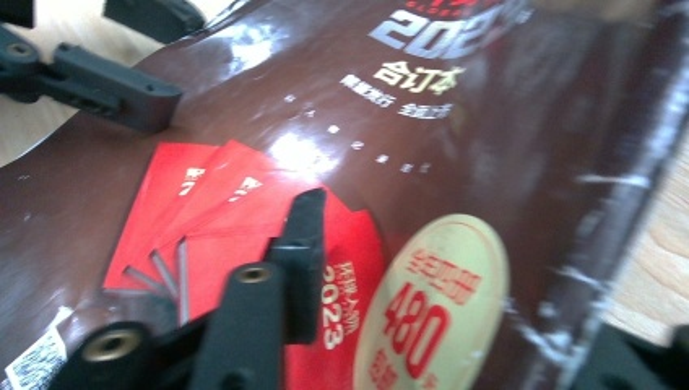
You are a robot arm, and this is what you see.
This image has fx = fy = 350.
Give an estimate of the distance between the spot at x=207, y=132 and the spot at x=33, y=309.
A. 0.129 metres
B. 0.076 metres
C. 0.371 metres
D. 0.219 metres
B

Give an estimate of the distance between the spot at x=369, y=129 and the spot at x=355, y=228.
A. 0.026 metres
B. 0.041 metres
B

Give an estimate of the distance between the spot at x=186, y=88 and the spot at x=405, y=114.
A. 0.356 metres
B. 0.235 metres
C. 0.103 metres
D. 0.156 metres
C

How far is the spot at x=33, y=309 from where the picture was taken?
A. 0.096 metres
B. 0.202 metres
A

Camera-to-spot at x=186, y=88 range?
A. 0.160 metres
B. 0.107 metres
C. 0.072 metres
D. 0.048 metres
A

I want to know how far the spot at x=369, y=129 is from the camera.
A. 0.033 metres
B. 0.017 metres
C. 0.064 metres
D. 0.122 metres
D

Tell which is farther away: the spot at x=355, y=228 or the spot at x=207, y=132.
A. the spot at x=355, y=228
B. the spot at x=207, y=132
B

